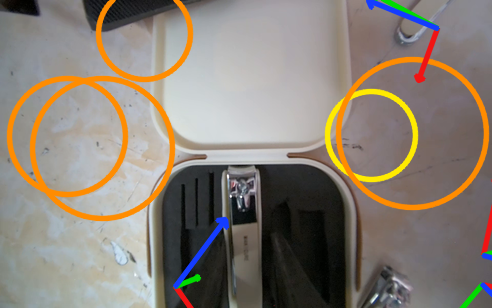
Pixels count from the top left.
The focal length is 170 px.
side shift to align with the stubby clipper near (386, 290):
0.076m right
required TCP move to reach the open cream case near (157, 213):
0.054m left, 0.010m up, 0.015m forward
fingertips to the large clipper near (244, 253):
0.004m
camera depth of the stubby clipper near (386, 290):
0.094m
